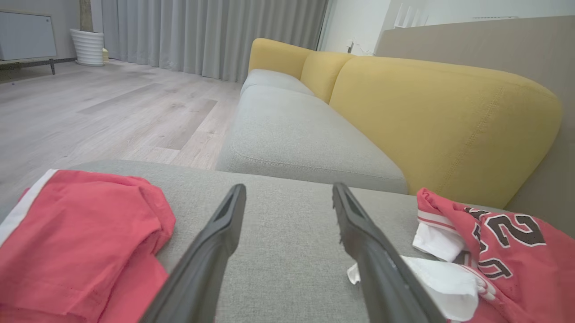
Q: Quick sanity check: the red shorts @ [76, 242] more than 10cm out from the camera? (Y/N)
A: Y
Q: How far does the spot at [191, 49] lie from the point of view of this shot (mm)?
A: Somewhere near 3160mm.
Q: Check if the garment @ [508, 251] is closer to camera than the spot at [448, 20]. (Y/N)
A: Y
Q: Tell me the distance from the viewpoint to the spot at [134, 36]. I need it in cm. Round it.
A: 300cm from the camera.
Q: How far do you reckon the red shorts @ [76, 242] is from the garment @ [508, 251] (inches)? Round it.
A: About 17in apart.
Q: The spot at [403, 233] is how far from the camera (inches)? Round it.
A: Its depth is about 13in.
